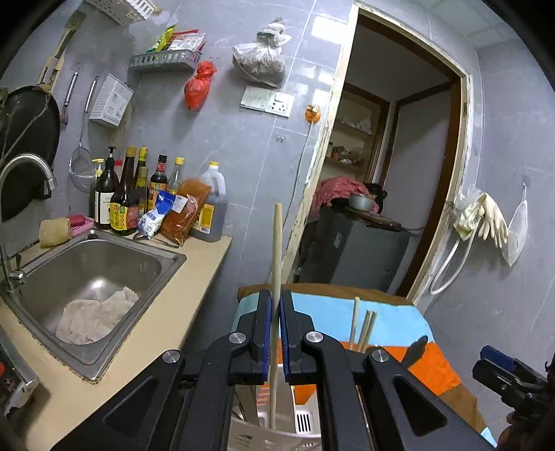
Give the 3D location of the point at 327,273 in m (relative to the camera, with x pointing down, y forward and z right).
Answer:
(0.202, 1.321, 0.339)

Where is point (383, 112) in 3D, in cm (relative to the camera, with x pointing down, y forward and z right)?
(-128.9, 165.0, 108.6)

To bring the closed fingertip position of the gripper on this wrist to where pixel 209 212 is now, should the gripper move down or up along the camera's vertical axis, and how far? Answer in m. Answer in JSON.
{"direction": "up", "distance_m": 0.126}

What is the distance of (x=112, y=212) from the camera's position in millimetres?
500

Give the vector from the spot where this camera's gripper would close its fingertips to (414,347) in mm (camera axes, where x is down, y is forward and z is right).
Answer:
(72, 31, 141)

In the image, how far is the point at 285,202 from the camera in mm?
742

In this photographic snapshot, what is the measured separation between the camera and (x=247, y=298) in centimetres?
46.7

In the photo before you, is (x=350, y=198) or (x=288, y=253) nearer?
(x=288, y=253)

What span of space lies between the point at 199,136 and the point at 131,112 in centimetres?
33.8

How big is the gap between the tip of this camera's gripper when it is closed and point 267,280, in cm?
71.9

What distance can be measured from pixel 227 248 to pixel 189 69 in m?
0.667

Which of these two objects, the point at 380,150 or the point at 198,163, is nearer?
the point at 198,163

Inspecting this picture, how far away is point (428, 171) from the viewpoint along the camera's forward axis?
44.38 inches

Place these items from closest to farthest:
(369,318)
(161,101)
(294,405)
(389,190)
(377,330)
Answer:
(294,405), (369,318), (377,330), (161,101), (389,190)

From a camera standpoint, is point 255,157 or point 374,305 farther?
point 255,157

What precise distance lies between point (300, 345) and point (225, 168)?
705 millimetres

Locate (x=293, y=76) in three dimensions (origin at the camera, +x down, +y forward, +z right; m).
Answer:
(-0.580, 0.582, 0.066)

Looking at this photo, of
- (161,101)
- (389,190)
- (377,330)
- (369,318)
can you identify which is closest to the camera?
(369,318)

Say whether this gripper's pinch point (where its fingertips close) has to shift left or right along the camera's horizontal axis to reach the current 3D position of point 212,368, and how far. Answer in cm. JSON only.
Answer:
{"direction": "left", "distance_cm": 2.0}

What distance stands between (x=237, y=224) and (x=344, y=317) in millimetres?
487

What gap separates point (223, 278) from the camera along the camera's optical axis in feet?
2.694

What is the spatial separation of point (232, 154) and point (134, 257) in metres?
0.457

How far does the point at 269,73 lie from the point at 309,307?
0.686 m

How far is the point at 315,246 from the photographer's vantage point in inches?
63.90

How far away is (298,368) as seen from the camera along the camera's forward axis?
64 millimetres

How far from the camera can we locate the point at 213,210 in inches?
25.04

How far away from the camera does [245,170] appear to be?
2.287 ft
